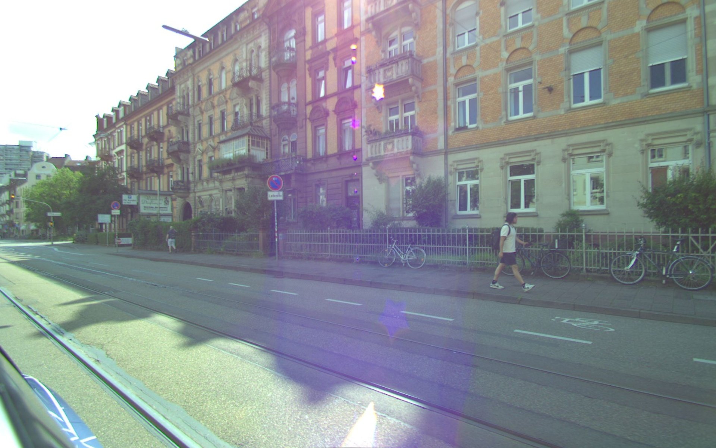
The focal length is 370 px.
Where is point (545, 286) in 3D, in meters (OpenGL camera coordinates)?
(4.67, -1.49, -9.00)

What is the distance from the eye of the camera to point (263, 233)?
18331mm

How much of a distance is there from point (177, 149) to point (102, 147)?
28914 millimetres

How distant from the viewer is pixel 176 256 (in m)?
23.0

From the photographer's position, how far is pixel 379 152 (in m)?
19.8

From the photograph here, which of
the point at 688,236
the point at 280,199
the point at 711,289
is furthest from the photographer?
the point at 280,199

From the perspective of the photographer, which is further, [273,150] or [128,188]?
[128,188]

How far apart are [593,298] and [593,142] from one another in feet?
30.3

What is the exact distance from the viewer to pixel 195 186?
35.8m

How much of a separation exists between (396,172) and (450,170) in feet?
10.1

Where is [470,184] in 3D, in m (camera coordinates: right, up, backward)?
(5.62, 1.77, -17.80)

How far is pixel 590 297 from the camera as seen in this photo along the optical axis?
24.9 feet

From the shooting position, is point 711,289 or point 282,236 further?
point 282,236

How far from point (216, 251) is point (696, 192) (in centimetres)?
2061

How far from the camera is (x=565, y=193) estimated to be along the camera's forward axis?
48.7ft

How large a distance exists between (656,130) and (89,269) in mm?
22727

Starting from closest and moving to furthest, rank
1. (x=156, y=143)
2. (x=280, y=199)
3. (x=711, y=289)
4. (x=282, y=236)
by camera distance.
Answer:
(x=711, y=289) → (x=280, y=199) → (x=282, y=236) → (x=156, y=143)

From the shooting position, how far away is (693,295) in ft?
24.6

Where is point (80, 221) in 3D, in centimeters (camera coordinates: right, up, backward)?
(-3002, 18, -4109)

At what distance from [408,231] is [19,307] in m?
12.5

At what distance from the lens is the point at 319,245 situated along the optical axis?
15.9 m

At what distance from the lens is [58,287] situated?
409 inches

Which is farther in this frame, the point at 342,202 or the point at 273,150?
the point at 273,150
